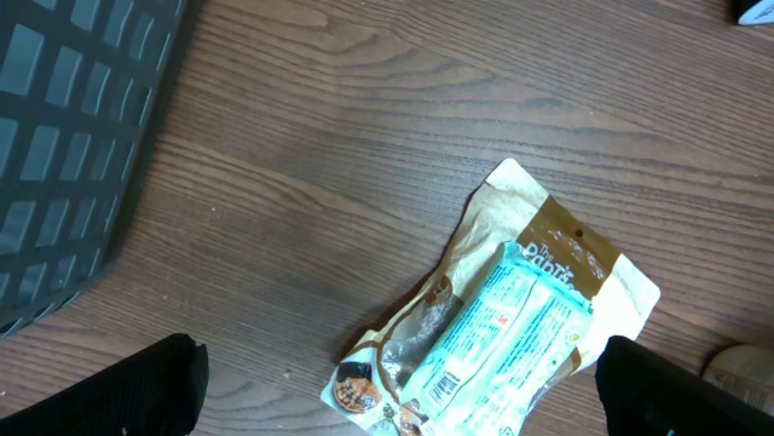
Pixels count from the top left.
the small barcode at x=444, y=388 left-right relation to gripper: Right
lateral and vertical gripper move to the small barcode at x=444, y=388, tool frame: Right by 0.037 m, down by 0.139 m
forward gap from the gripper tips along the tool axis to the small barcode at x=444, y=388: 0.110 m
